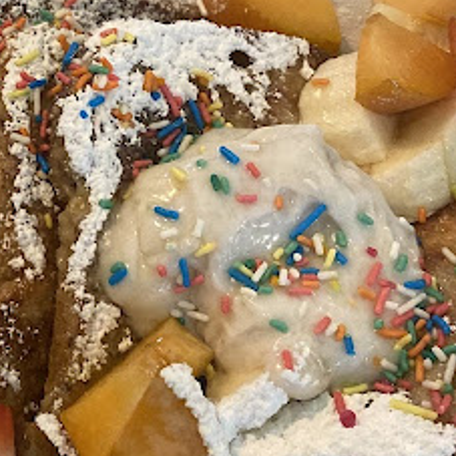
### The peach slice at x=129, y=390 further away than the point at x=408, y=113?
No

### Checking: how far is the point at x=338, y=386 from my camera right now? (in cm) Tell me briefly.
Roughly 36.3 cm.

### What is the distance between the peach slice at x=129, y=390 and the point at x=338, y=386, measured point to point? (in cm) Tell me briefly.
Around 4.3 cm.

### Looking at this photo, what's the depth of the point at x=294, y=57? (in cm) Answer in a sentence.
Its depth is about 41.7 cm.

### How far away from the viewer does the point at x=145, y=400 sit? (in cm) Tell me briefly.
Maybe 35.1 cm.

### What distance is there between the point at x=145, y=400 and the point at x=294, y=57? (in cm) Answer in a sentence.
I get 10.1 cm.

